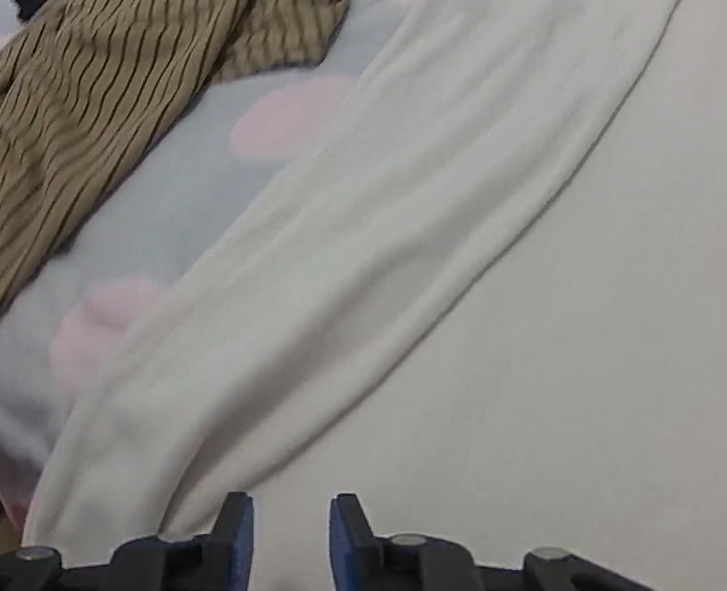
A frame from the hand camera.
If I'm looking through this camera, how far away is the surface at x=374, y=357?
22.6 centimeters or so.

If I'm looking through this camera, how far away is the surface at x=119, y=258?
30.2 centimeters or so.

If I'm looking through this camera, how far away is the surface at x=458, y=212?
25.7 centimeters or so.

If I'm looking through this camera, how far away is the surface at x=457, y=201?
26.1 centimeters or so.

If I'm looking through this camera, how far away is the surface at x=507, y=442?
19.9 centimeters or so.

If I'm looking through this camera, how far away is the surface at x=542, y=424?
20.0 centimeters or so.

